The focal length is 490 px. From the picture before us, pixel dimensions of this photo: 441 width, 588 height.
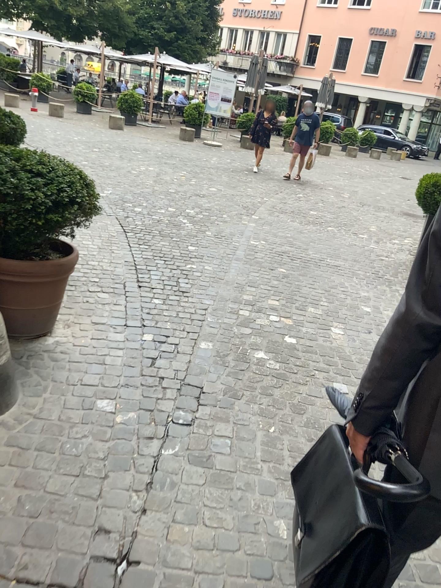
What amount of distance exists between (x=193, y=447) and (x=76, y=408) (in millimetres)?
560

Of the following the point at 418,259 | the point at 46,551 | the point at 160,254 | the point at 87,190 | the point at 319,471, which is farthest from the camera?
the point at 160,254

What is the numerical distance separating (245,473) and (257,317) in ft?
5.52

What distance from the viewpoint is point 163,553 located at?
5.21ft

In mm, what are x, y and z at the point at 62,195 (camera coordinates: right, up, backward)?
(-765, 448, -2393)

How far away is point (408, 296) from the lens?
2.90 feet

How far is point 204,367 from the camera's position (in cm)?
276

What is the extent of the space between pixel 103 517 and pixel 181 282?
2.47 m

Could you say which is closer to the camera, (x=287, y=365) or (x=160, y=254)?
(x=287, y=365)

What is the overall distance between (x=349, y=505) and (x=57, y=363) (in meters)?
1.91

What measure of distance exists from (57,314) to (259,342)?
128cm

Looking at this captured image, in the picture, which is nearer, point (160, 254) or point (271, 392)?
point (271, 392)

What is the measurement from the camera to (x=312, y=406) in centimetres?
254

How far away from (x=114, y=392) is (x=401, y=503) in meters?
1.74

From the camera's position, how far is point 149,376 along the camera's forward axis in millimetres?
2586

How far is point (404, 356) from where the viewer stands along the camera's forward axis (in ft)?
2.86

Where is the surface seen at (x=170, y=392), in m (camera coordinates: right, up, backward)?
(-0.25, -0.53, -2.48)

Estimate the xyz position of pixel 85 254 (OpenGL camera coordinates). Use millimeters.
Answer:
(-1166, 282, -4270)

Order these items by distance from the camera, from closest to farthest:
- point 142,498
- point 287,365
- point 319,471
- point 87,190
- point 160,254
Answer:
1. point 319,471
2. point 142,498
3. point 87,190
4. point 287,365
5. point 160,254

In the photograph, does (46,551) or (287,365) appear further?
(287,365)

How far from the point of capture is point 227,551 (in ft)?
5.35

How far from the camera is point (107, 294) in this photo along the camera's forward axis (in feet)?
11.6

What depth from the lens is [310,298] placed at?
13.5 ft
